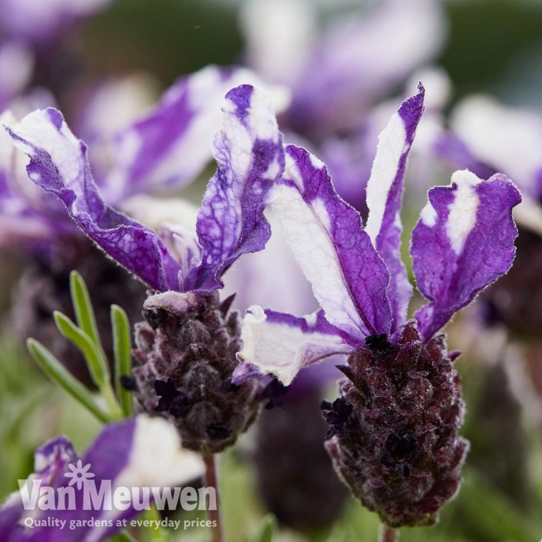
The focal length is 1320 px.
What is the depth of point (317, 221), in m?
0.142
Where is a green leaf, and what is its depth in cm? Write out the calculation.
Pixel: (122, 355)
Edges: (117, 305), (125, 415)
Span in pixels = sqrt((125 - 117)^2 + (415 - 305)^2) = 110 px
Real span ≈ 1.4 cm
Depth = focal length * real span / span in pixels = 1320 * 1.4 / 110 = 16.8 cm
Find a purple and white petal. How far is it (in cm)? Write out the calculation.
Pixel: (391, 200)
Edges: (391, 330), (419, 83)
Span in pixels = sqrt((419 - 391)^2 + (330 - 83)^2) = 249 px
Real span ≈ 2.8 cm
Depth = focal length * real span / span in pixels = 1320 * 2.8 / 249 = 14.8 cm
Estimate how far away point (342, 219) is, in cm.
14.2
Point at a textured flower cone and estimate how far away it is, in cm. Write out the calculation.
Pixel: (399, 428)
Edges: (402, 526), (404, 327)
Span in pixels = sqrt((404 - 402)^2 + (526 - 327)^2) = 199 px
Real span ≈ 2.1 cm
Depth = focal length * real span / span in pixels = 1320 * 2.1 / 199 = 13.9 cm
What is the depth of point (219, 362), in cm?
14.8
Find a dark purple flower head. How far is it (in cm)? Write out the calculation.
Pixel: (374, 318)
Edges: (384, 520), (419, 87)
Span in pixels = sqrt((419 - 384)^2 + (520 - 87)^2) = 434 px
Real span ≈ 4.7 cm
Depth = focal length * real span / span in pixels = 1320 * 4.7 / 434 = 14.3 cm
